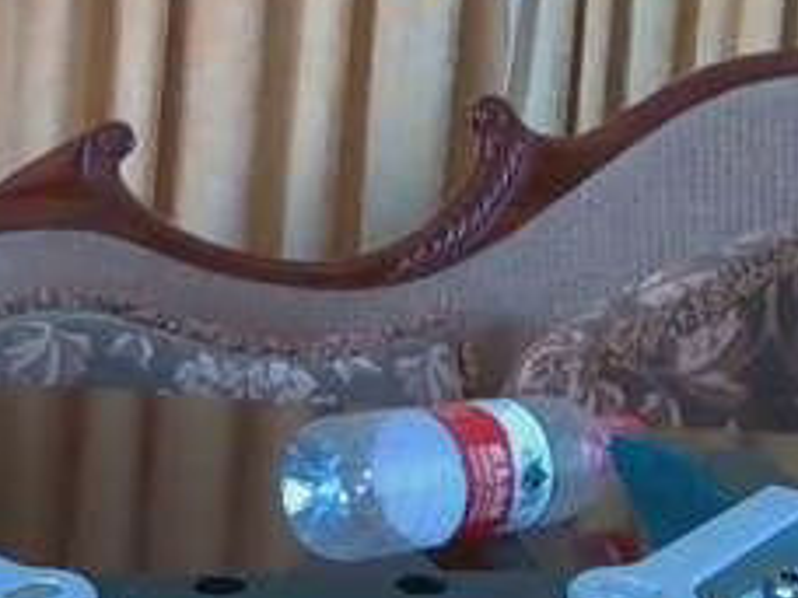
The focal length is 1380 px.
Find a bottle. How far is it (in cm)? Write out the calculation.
Position in the image: (442, 477)
Endpoints: (438, 406), (454, 548)
Apparent size = √((454 - 438)² + (548 - 406)²) = 143 px
Actual size ≈ 6.4 cm
Distance from the camera = focal length · actual size / apparent size = 1380 · 6.4 / 143 = 61.8 cm
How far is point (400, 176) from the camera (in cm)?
255.1
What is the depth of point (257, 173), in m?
2.547
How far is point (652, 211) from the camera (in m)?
1.987
